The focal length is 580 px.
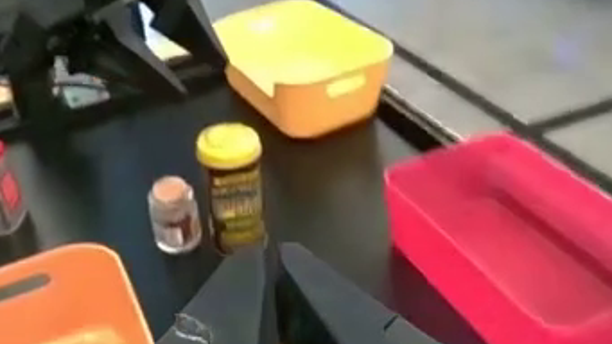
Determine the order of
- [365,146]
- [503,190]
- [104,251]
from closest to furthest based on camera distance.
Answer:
1. [104,251]
2. [503,190]
3. [365,146]

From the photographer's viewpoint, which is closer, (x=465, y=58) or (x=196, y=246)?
(x=196, y=246)

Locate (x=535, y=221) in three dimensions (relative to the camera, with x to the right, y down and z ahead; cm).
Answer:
(18.7, 4.1, 51.2)

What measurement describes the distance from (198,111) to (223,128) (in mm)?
248

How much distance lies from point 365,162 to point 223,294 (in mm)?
530

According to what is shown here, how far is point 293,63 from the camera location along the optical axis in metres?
0.766

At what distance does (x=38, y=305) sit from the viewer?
0.395 meters

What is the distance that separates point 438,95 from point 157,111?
6.145 ft

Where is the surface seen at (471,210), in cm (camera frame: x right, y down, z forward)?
(14.1, 3.4, 53.3)

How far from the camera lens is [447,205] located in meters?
0.525

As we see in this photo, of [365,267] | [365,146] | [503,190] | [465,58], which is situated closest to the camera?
[365,267]

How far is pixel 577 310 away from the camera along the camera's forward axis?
44.3 cm

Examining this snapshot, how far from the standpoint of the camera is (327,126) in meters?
0.636

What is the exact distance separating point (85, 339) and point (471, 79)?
2302mm

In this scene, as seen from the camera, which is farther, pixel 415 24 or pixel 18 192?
pixel 415 24

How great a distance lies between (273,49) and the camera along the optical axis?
0.760 metres

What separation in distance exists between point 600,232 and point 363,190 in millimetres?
195

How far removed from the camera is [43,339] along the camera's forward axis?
1.338 feet

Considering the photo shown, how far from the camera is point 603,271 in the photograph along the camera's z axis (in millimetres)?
464

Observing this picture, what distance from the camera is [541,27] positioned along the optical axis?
2.891 metres

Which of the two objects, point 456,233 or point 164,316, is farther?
point 456,233

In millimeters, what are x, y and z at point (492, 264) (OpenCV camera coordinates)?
(144, 73, 483)

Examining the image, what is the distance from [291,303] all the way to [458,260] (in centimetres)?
34.4
